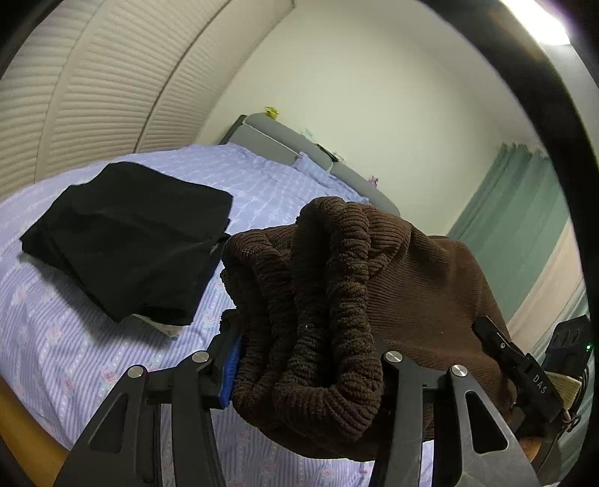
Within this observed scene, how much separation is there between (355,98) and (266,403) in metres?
2.508

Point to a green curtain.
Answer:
[524,210]

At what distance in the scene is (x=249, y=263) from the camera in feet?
0.339

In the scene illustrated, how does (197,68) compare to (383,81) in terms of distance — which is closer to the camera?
(197,68)

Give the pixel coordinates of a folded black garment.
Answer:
(131,240)

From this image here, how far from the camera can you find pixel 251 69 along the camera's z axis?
5.769 ft

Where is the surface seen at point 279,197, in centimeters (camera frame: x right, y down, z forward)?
(-8.9, -28.8, 114.8)

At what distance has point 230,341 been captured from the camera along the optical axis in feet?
0.290

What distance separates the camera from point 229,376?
7.5cm

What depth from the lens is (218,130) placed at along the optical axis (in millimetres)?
2031

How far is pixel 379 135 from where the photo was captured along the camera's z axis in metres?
2.032

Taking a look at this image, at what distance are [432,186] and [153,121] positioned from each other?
2.746 metres

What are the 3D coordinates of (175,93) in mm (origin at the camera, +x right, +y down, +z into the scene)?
(-898, -1189, 1225)

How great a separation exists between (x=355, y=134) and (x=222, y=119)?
1.357 m

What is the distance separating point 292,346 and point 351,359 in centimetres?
2.7

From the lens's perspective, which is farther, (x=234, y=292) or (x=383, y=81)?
(x=383, y=81)

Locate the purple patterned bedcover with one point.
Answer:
[75, 337]

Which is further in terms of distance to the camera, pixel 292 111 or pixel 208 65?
pixel 292 111

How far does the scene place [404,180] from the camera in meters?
2.200

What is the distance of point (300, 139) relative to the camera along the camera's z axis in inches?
74.69
